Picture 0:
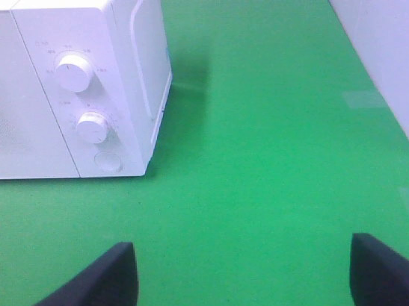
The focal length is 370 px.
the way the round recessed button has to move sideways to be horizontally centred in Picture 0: right.
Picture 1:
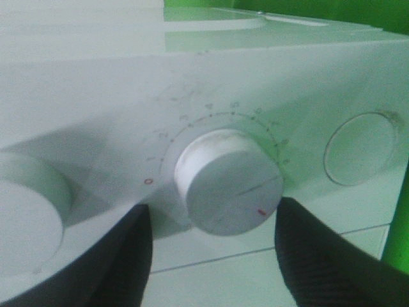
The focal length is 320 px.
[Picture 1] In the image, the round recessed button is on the right.
